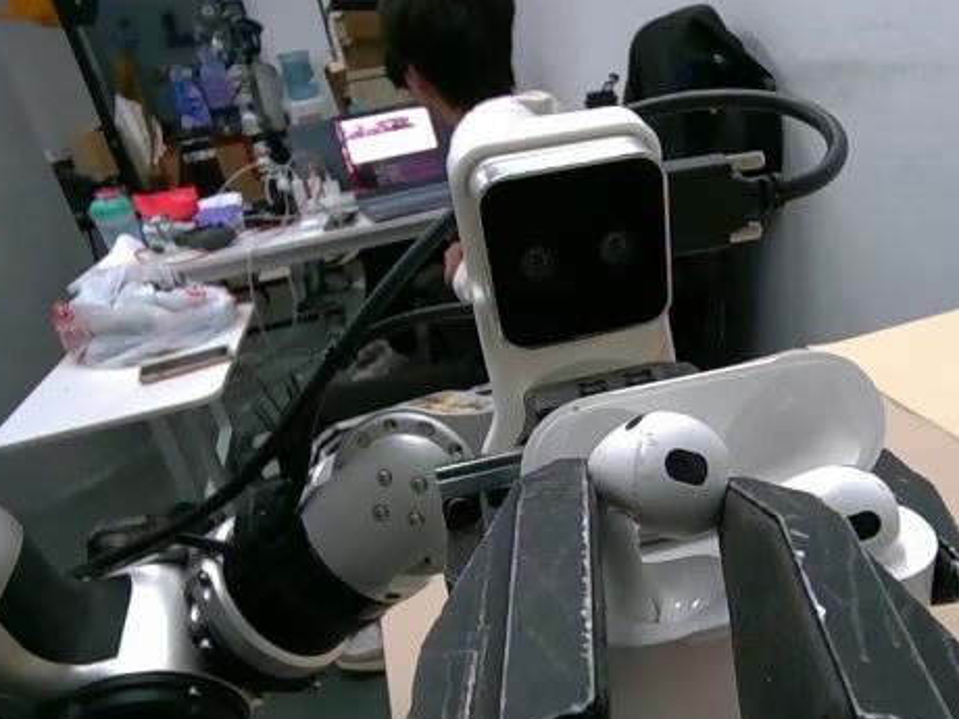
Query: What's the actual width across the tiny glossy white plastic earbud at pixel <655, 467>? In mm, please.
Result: 16 mm
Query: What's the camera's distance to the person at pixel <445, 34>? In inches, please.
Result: 48.0 in
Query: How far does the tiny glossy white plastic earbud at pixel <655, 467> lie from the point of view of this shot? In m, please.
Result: 0.096 m
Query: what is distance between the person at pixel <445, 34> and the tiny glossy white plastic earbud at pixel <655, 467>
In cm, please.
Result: 130.2 cm
